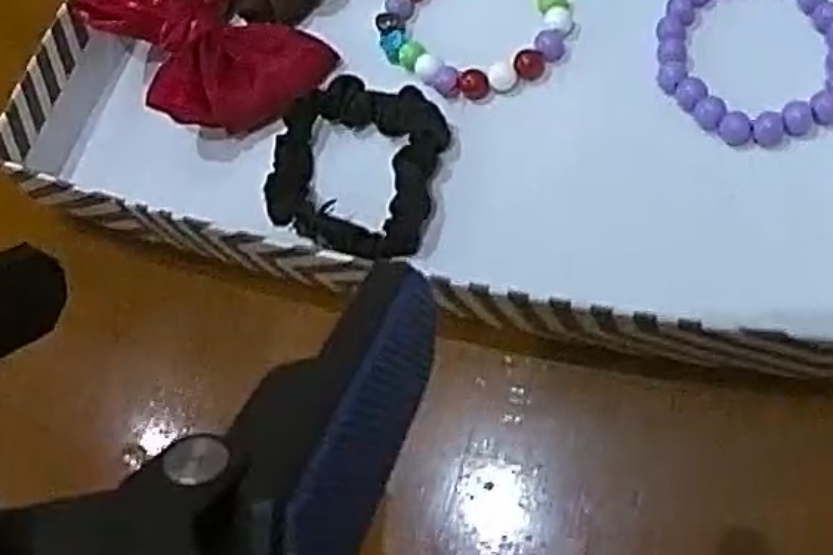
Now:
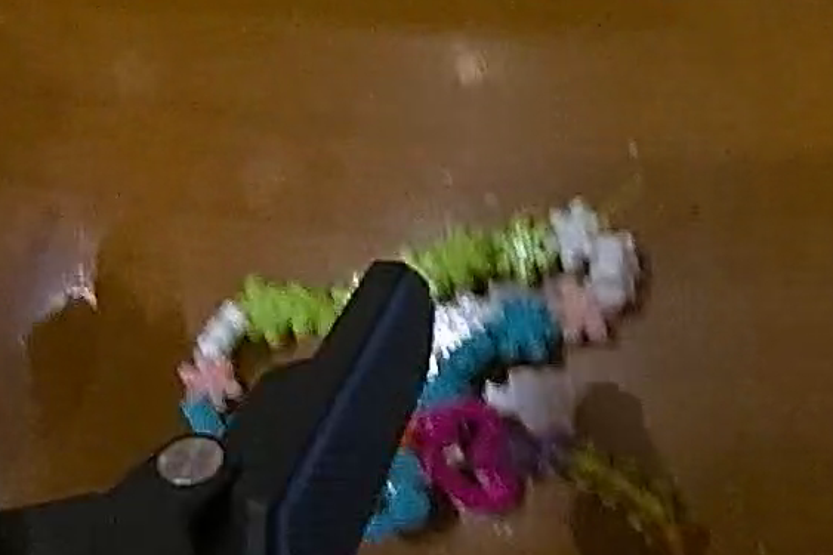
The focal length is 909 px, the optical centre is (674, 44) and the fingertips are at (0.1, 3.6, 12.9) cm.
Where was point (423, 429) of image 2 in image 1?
out of view
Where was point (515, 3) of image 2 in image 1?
[818, 423]
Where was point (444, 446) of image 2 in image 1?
out of view
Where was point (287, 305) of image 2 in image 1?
out of view
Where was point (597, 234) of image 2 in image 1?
out of view
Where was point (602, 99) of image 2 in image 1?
out of view
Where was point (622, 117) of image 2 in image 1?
out of view
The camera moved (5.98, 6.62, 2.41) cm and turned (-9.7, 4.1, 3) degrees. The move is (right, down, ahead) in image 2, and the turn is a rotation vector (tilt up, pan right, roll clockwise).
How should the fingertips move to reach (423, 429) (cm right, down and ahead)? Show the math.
In image 1: out of view, so can't triangulate
Depth ≈ 15.1 cm
Right of the camera ≈ -4.6 cm
Down from the camera ≈ 7.0 cm
Offset = (right, down, depth) - fingertips = (-4.6, 7.0, 15.1) - (0.1, 3.6, 12.9) = (-4.7, 3.4, 2.2) cm
Between the fingers? no
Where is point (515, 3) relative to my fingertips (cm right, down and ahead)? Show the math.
In image 1: (818, 423)
Lens distortion: too large to triangulate
Depth ≈ 20.2 cm
Right of the camera = (x - centre x) * depth / focal length = (515 - 674) * 20.2 / 909 = -3.5 cm
Down from the camera = (y - centre y) * depth / focal length = (3 - 44) * 20.2 / 909 = -0.9 cm
Offset = (right, down, depth) - fingertips = (-3.5, -0.9, 20.2) - (0.1, 3.6, 12.9) = (-3.6, -4.5, 7.3) cm
Between the fingers? no
